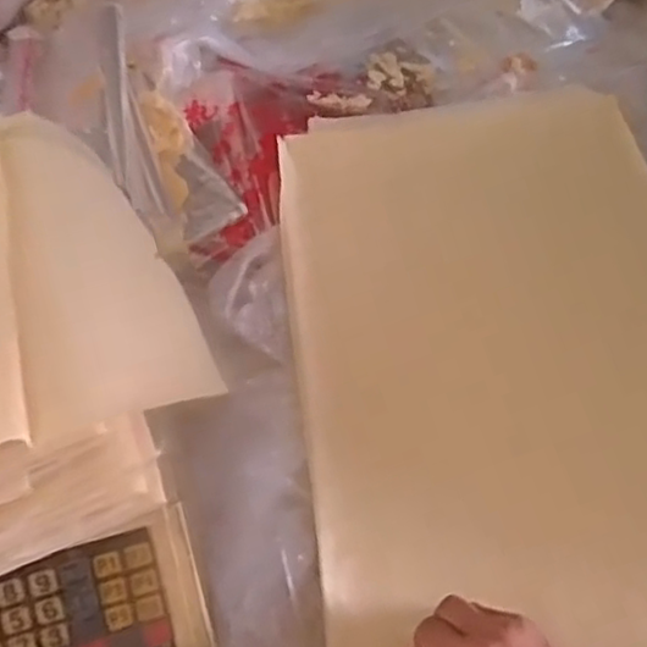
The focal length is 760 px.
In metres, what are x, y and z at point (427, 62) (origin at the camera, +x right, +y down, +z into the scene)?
(0.113, -0.283, 0.793)

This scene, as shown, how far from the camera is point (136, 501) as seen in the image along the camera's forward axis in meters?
0.435

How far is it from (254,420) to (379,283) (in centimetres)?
19.9

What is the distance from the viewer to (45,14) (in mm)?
874

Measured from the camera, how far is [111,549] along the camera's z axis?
1.576 ft

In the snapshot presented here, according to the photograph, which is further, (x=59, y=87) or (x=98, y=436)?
(x=59, y=87)

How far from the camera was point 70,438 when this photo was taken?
1.248ft

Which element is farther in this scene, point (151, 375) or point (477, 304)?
point (477, 304)

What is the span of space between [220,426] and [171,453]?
0.035 meters

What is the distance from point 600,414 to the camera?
606 mm

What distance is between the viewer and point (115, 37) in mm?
804

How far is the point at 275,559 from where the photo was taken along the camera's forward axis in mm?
518

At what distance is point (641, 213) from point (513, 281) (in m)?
0.125

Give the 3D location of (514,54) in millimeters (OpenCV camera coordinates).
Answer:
(205, -290, 777)

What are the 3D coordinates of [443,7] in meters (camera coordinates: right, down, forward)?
(0.137, -0.361, 0.828)

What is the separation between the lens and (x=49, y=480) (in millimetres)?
396

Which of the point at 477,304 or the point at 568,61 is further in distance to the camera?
the point at 568,61

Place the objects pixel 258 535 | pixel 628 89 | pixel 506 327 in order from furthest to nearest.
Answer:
pixel 628 89, pixel 506 327, pixel 258 535

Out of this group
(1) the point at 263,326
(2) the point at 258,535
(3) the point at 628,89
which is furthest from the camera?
(3) the point at 628,89

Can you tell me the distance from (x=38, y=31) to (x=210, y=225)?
1.094 feet

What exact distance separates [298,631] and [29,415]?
231 mm

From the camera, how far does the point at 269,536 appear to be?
52.3 cm
